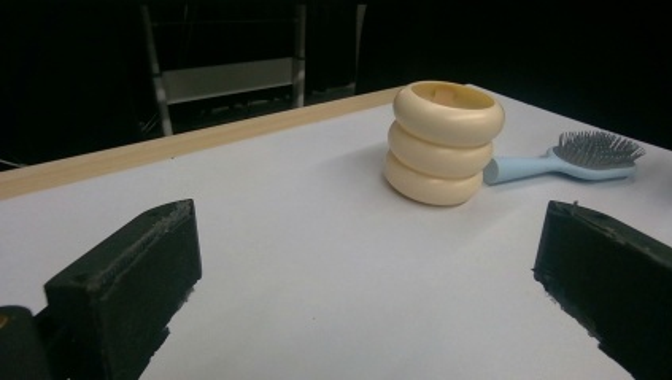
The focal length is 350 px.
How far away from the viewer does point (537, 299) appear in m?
0.256

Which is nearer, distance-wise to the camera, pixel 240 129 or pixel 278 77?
pixel 240 129

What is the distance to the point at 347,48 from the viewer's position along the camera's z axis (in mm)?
2434

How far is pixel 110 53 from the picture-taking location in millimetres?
1163

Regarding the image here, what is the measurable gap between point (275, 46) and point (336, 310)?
6.069 ft

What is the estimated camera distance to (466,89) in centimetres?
35.0

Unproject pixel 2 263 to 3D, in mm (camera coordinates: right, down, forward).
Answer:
(-232, 51, 239)

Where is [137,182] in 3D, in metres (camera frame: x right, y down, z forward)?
(-0.193, -0.008, 0.333)

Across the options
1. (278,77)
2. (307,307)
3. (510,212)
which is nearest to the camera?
(307,307)

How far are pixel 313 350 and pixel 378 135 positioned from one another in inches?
12.40

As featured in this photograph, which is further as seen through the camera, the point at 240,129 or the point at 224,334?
the point at 240,129

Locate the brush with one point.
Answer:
[580, 158]

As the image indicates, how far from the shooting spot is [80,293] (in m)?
0.053

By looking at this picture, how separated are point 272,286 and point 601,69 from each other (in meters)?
0.998

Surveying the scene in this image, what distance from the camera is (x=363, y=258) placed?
0.276m

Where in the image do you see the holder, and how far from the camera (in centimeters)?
[442, 142], 29.8 centimeters

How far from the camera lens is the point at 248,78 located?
5.745ft

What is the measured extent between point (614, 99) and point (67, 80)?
1638 millimetres

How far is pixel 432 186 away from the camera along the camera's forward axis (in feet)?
1.059
